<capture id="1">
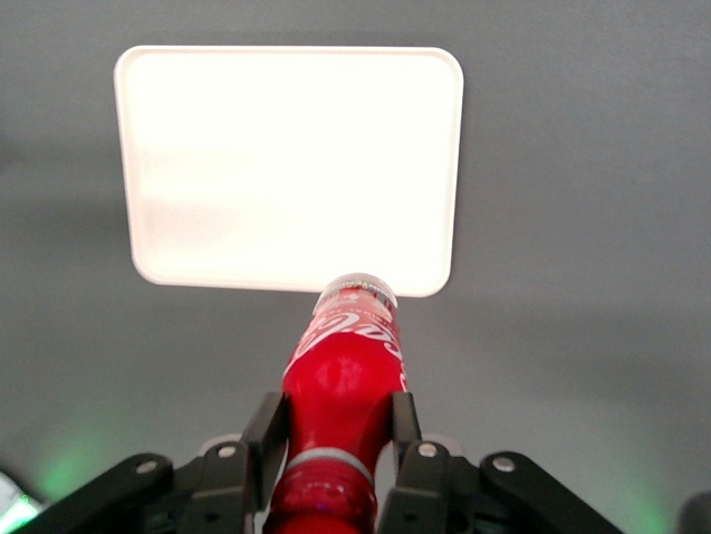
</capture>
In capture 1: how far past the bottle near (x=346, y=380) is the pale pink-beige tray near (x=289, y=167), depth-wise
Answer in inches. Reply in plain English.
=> That's about 13.4 inches.
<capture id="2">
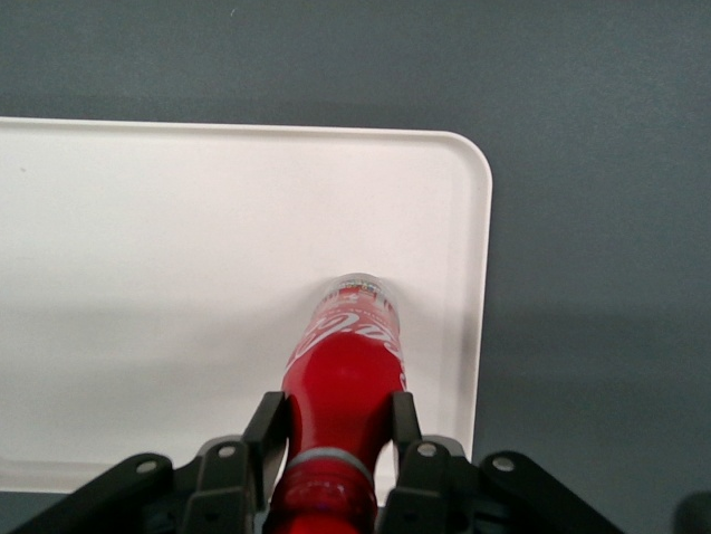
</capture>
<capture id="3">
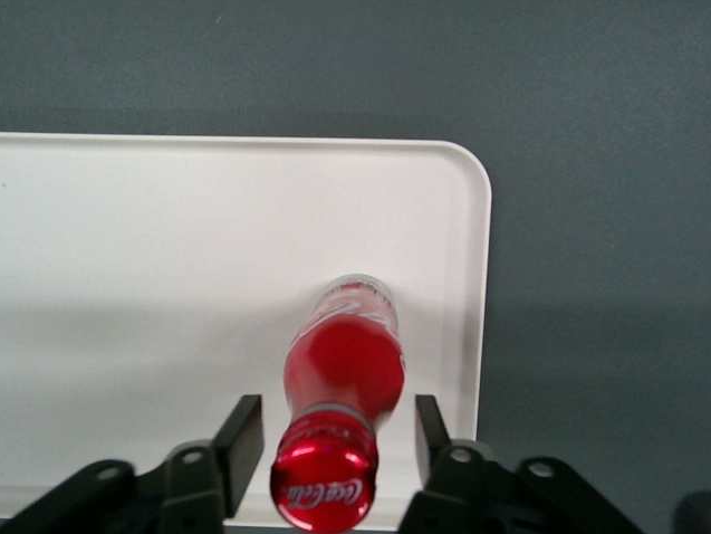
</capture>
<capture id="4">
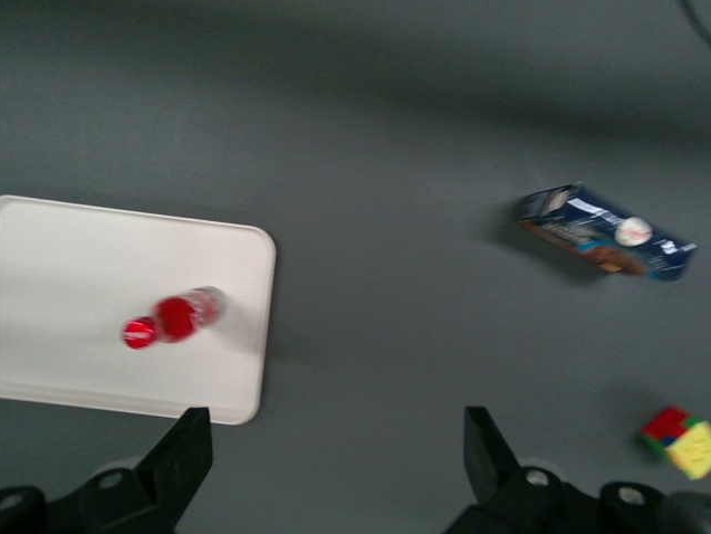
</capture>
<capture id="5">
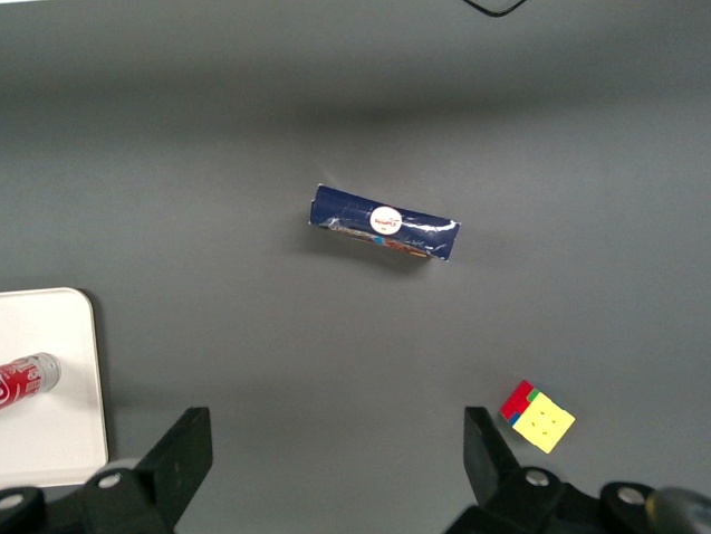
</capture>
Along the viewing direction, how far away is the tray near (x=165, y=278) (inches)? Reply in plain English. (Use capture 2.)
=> Its depth is about 12.1 inches.
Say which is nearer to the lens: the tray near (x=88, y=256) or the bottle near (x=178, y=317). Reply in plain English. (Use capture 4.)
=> The nearer one is the bottle.
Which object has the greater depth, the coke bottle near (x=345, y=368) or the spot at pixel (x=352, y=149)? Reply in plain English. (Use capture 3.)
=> It's the spot at pixel (x=352, y=149).
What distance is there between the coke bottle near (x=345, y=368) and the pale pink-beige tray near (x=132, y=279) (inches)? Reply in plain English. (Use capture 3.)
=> approx 8.2 inches
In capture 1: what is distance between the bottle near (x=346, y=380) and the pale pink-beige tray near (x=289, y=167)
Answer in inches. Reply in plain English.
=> My estimate is 15.0 inches.
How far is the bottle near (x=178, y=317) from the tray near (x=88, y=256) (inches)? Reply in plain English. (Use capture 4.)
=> 9.0 inches
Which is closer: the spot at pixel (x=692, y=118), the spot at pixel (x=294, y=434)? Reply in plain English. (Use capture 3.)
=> The spot at pixel (x=294, y=434) is closer to the camera.
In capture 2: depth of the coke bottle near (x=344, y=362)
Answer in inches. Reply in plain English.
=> It's about 6.4 inches away.
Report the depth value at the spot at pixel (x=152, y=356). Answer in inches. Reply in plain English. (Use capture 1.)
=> 22.4 inches, roughly.
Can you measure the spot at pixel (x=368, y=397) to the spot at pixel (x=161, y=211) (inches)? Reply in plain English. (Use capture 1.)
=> approx 17.9 inches
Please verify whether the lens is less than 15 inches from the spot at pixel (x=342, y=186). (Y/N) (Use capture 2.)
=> Y.
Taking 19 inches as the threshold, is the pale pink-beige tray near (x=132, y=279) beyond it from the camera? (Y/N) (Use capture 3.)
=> N.
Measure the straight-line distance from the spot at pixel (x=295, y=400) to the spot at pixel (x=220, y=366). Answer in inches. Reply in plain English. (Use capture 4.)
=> It's about 4.4 inches.
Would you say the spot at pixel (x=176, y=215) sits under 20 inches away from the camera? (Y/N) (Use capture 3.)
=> Y.
